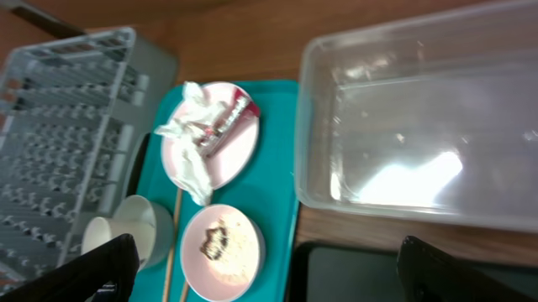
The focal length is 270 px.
[request] Suppose the small white cup at [105, 229] stays put and the gripper edges left from the camera's view. Does the gap between them shrink?
[reply] yes
[request] Gripper's leading side when heading for the small white cup at [105, 229], camera view: right or left?
[reply] left
